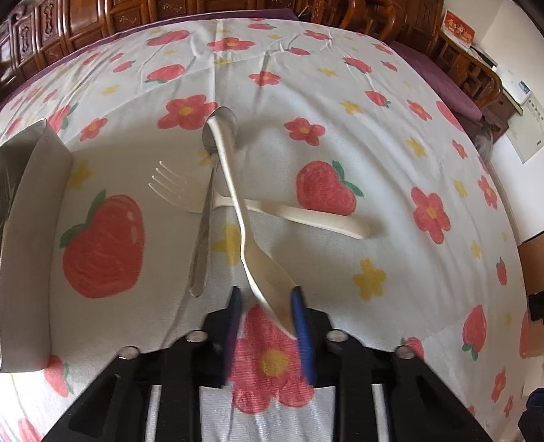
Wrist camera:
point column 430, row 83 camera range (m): 0.540
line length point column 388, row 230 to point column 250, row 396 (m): 0.150
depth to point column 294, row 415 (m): 0.099
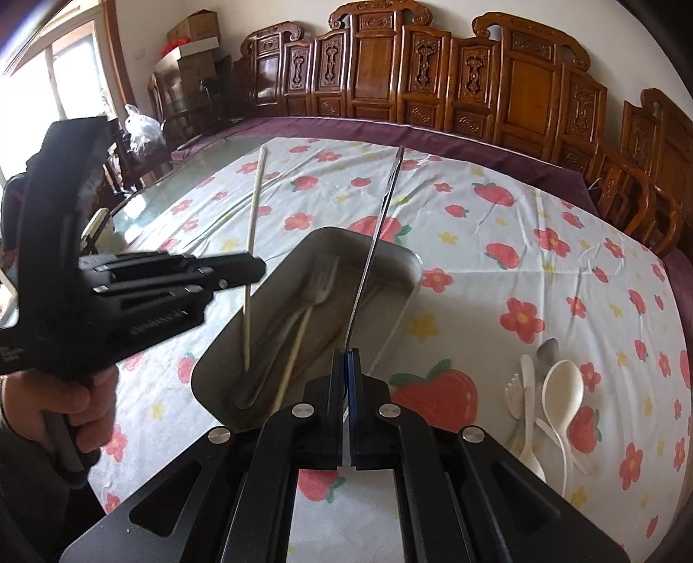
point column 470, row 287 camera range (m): 0.276
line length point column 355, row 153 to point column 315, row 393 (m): 0.546
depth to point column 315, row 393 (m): 0.093
